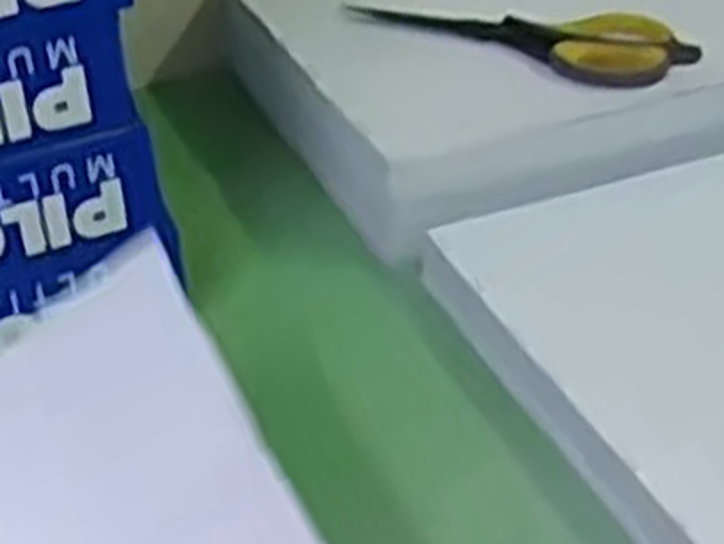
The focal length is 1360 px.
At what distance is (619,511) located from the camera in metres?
0.478

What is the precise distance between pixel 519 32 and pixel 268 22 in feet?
0.408

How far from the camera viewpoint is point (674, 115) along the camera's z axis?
64.4cm

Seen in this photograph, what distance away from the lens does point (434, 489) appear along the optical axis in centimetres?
49.9

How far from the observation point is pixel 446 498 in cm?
49.5

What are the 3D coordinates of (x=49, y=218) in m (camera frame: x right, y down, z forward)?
(-0.120, -0.021, 0.518)

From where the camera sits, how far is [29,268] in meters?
0.525

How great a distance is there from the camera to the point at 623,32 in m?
0.658

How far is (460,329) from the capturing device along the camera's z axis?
0.573 metres

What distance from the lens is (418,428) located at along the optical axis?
0.526 meters

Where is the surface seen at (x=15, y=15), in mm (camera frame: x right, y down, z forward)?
(-119, -88, 464)

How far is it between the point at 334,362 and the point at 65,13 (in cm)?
17.8

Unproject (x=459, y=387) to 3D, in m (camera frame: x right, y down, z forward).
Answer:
(0.039, 0.047, 0.548)

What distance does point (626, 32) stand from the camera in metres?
0.657

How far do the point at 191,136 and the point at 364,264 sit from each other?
143mm

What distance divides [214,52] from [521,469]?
0.331m
